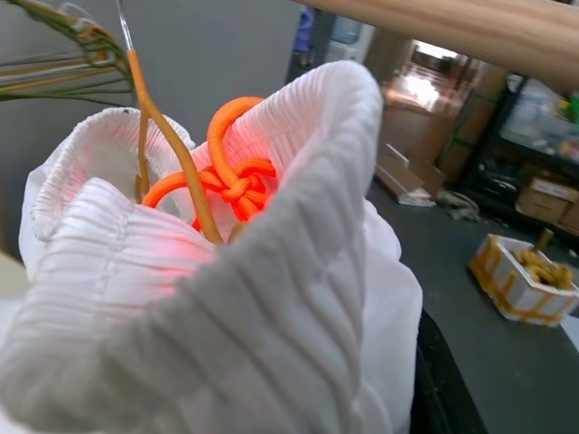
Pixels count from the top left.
Operator: Which one is farther, camera-wise: the surface at x=14, y=79 or the orange drawstring knot seen at x=229, y=174?
Robot: The surface at x=14, y=79.
Operator: Is the surface at x=210, y=302 at a shallower depth than the surface at x=24, y=68? True or false?
Robot: True.
Operator: Need depth of the surface at x=166, y=382 from the camera. Roughly is fine.
Robot: 6 centimetres.
Operator: Could you tell me how far apart the surface at x=14, y=79 and the orange drawstring knot seen at x=229, y=174 really are? Roughly is fine.
Robot: 38 centimetres.
